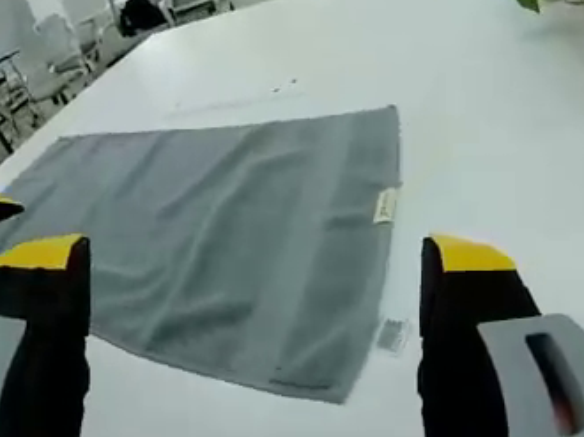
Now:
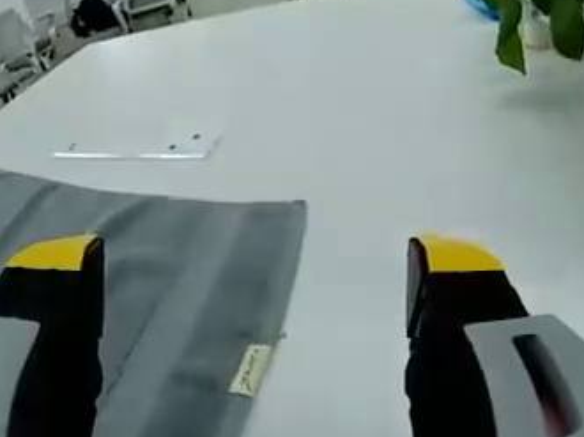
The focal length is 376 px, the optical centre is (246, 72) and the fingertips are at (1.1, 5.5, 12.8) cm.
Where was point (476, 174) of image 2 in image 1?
[511, 80]
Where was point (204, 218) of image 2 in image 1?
[320, 127]
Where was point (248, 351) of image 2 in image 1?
[380, 195]
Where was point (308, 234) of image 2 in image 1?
[402, 126]
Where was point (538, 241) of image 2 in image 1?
[561, 115]
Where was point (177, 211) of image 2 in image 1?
[296, 127]
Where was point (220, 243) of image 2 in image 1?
[339, 138]
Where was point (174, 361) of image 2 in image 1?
[325, 213]
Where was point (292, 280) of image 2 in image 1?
[399, 151]
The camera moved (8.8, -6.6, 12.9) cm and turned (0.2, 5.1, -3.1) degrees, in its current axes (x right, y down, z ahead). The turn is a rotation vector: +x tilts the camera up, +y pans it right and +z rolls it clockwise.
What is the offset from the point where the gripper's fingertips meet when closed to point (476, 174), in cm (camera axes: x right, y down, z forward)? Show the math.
In image 1: (511, 80)
Lens distortion: too large to triangulate
Depth ≈ 28.1 cm
Right of the camera ≈ 20.7 cm
Down from the camera ≈ 9.1 cm
From the fingertips = (right, down, depth) − fingertips = (20.7, 9.1, 28.1) − (1.1, 5.5, 12.8) = (19.6, 3.6, 15.3) cm
Between the fingers? no
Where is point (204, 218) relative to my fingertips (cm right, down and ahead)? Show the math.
In image 1: (320, 127)
Lens distortion: too large to triangulate
Depth ≈ 33.9 cm
Right of the camera ≈ -4.0 cm
Down from the camera ≈ 14.0 cm
From the fingertips = (right, down, depth) − fingertips = (-4.0, 14.0, 33.9) − (1.1, 5.5, 12.8) = (-5.1, 8.5, 21.1) cm
Between the fingers? no
